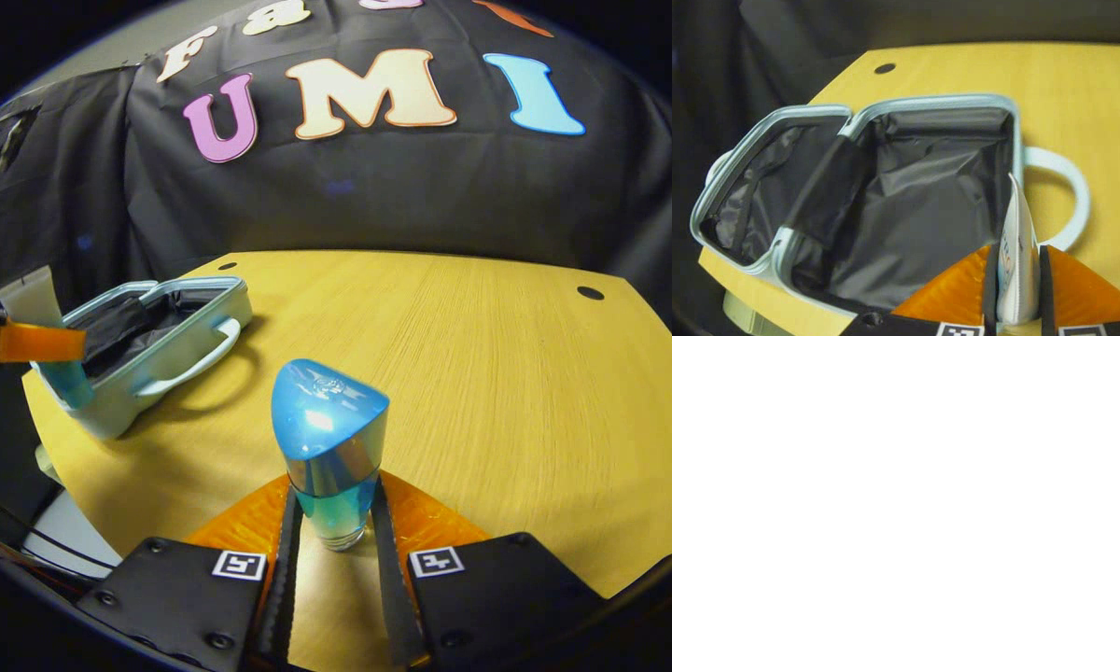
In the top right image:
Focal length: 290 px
How far away from the viewer does the light-blue suitcase seen at [901, 172] sit?
Answer:
Close to 38.5 cm.
How far away from the viewer does the spot at pixel [929, 292] sit?
Answer:
Close to 10.2 cm.
How far away from the viewer does the spot at pixel [791, 142] sit?
Answer:
Close to 50.2 cm.
How far away from the viewer does the spot at pixel [1026, 105] sit?
Answer:
Close to 43.3 cm.
How far away from the viewer does the spot at pixel [943, 316] sit?
Answer:
Close to 8.5 cm.
How far away from the viewer does the spot at pixel [845, 185] sit?
Answer:
Close to 36.0 cm.
Is the spot at pixel [1104, 316] nearer the camera than the spot at pixel [1059, 4] is? Yes or no?
Answer:
Yes.
